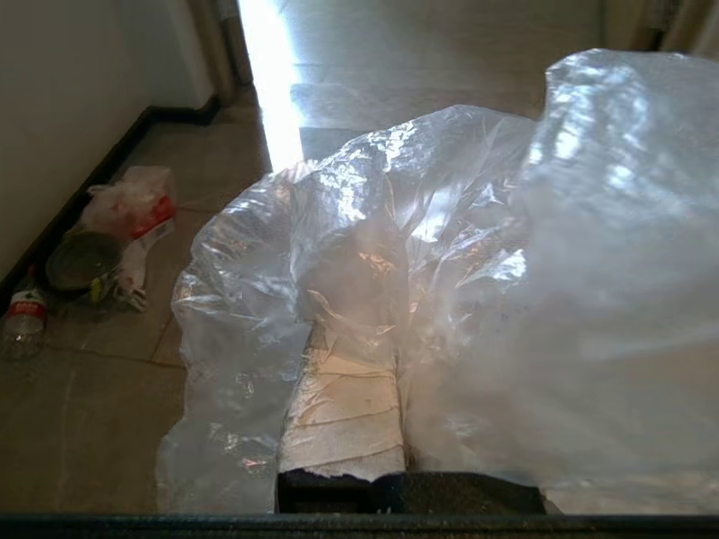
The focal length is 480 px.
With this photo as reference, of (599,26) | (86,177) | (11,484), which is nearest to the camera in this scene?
(11,484)

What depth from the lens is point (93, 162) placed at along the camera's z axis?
1195 mm

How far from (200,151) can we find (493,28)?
1.152 meters

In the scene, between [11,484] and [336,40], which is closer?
[11,484]

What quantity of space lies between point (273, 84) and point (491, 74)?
689mm

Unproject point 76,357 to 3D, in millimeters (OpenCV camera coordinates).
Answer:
(-540, 167, 894)

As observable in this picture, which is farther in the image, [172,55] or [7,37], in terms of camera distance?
[172,55]

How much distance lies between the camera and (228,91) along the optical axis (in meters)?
1.453

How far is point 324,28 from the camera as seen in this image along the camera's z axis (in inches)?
71.67

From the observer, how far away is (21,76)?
962mm

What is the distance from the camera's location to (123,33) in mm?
1243

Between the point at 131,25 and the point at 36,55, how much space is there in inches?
12.32

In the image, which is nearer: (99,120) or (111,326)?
(111,326)

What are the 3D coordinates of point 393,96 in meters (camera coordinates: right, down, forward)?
(0.099, -0.520, 1.461)

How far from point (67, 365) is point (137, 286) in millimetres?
195

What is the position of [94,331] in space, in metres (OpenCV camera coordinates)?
(-0.525, 0.122, 0.931)

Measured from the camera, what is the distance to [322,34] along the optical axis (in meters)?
1.790

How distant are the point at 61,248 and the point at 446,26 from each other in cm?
149.8

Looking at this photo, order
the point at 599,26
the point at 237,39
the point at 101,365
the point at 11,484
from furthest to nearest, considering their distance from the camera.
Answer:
1. the point at 599,26
2. the point at 237,39
3. the point at 101,365
4. the point at 11,484

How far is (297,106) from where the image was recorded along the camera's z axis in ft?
4.755

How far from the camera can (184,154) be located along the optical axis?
130.9 centimetres

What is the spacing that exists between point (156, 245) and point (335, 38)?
1.102 meters

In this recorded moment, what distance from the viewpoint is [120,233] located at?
1017 millimetres
